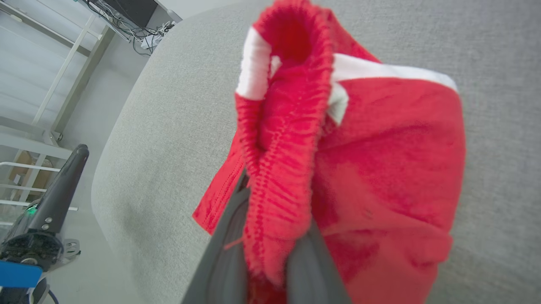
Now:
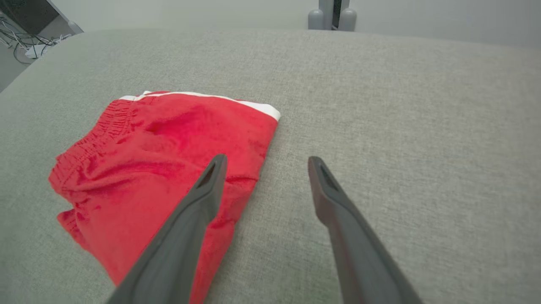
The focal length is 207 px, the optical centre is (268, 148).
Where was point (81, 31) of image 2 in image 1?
[179, 18]
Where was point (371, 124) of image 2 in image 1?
out of view
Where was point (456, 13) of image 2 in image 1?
out of view
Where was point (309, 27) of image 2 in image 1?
out of view
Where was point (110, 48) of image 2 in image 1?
[210, 34]
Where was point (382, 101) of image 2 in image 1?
out of view
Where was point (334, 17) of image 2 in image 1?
out of view
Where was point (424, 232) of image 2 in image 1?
out of view
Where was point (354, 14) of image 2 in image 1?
out of view
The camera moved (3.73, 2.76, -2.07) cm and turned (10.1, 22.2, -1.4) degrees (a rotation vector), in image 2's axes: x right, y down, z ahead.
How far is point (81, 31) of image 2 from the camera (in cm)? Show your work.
Match in image 1: (179, 18)
Lens distortion: too large to triangulate
Estimated depth: about 80.7 cm
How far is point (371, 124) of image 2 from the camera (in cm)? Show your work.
Match in image 1: out of view, so can't triangulate
Estimated depth: about 17.8 cm
